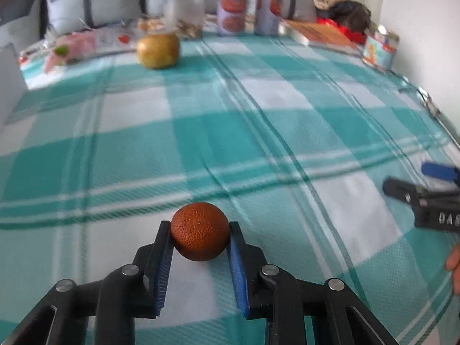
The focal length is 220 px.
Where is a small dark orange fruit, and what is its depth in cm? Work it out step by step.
Location: (200, 231)
Endpoints: (170, 232), (229, 232)
Apparent span = 229 - 170 = 59 px
Physical span ~ 2.9 cm
Depth = focal length * physical span / apparent span = 220 * 2.9 / 59 = 10.8 cm
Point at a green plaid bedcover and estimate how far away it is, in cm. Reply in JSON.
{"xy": [237, 120], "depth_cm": 21.1}
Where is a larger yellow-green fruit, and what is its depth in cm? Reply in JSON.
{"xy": [158, 50], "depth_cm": 27.2}
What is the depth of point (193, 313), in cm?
10.4
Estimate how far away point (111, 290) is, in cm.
6.0
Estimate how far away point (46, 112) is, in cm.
23.8
